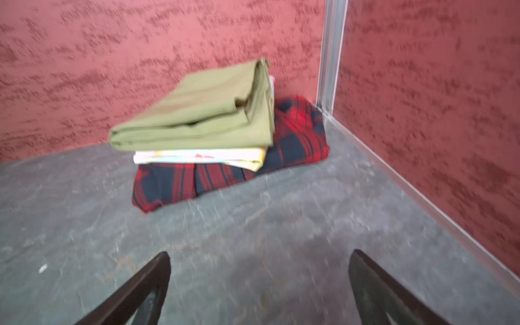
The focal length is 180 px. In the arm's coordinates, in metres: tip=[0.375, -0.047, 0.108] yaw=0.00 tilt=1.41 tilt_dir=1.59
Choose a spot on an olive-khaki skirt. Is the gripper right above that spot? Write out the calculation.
Olive-khaki skirt: at (202, 112)
Spot straight below the gripper: below the picture
Error right in the picture ≈ -0.061 m
Error up in the picture ≈ 0.163 m
Picture right, in the arm's axes = (cos(yaw), sin(yaw)) = (cos(0.00), sin(0.00)) = (1.000, 0.000)
Picture up, in the arm's axes = (-sin(yaw), cos(yaw)) = (0.000, 1.000)
Move = error right · picture right + error up · picture up = -0.061 · (1.000, 0.000) + 0.163 · (0.000, 1.000) = (-0.061, 0.163) m
Target = tip + move = (0.375, -0.047) + (-0.061, 0.163) = (0.314, 0.116) m
Distance to move = √((-0.061)² + 0.163²) = 0.174 m
Lined up (within 0.02 m)? 0.174 ≥ 0.02, so no
